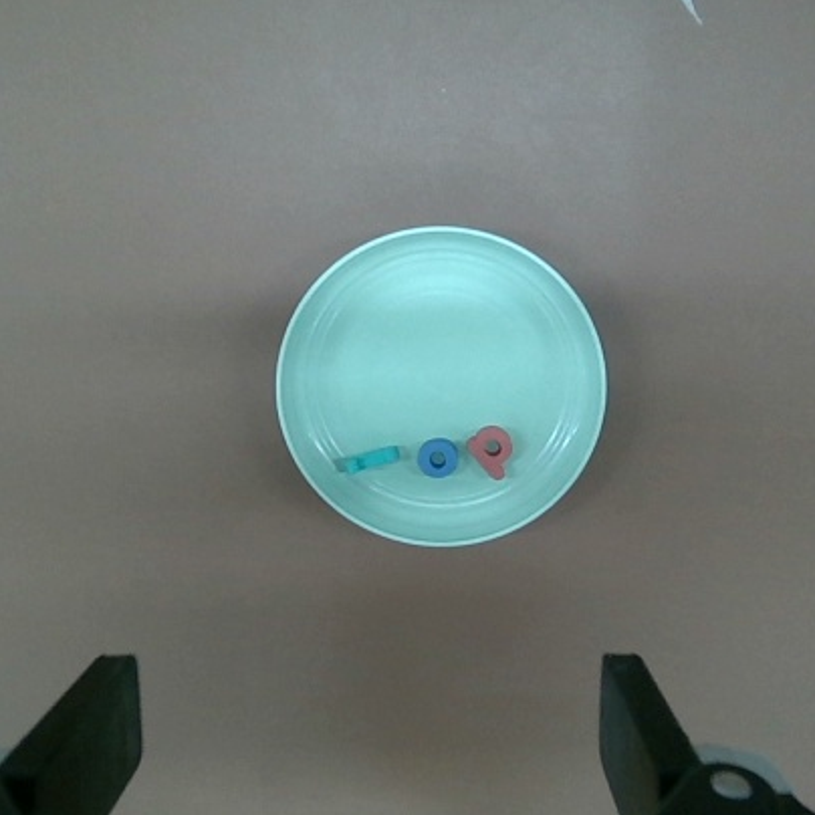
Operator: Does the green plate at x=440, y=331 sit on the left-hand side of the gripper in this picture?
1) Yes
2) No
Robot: 2
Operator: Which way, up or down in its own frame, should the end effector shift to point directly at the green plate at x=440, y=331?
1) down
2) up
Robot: 2
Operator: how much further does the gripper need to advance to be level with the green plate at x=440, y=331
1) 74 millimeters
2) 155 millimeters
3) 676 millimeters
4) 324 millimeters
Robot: 4
